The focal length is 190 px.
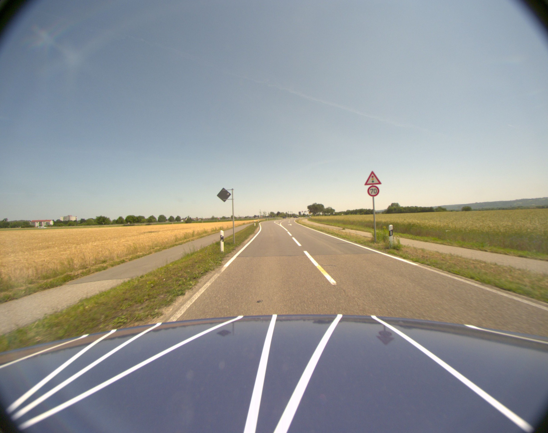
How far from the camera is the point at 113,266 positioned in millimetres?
9537

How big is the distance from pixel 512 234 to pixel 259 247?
42.2ft

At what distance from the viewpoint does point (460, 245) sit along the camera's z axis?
11.0m

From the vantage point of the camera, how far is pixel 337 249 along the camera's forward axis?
935cm

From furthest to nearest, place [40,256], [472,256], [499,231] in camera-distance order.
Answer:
1. [499,231]
2. [40,256]
3. [472,256]

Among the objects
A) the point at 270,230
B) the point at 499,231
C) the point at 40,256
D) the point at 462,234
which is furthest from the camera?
the point at 270,230

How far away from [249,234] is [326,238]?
7061 millimetres

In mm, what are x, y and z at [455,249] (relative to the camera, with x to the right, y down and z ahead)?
(9853, 1662, 10506)

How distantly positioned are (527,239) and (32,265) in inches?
881

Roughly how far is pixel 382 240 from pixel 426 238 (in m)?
6.73

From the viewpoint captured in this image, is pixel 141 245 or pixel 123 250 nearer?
pixel 123 250

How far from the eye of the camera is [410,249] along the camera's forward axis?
970 cm

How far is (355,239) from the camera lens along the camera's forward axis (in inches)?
512

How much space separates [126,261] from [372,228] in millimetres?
23226

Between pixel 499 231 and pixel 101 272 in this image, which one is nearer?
pixel 101 272

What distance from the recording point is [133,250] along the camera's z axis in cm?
1270

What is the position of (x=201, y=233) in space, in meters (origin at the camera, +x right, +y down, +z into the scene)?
(-9.75, 2.02, 25.40)

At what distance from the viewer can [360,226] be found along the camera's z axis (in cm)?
2496

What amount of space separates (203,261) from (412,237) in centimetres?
1512

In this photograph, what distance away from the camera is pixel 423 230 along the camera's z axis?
50.2ft

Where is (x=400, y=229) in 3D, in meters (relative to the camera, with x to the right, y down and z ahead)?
(11.74, 1.02, 17.98)

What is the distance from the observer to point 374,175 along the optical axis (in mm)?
9934

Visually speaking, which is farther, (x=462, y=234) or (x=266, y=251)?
(x=462, y=234)
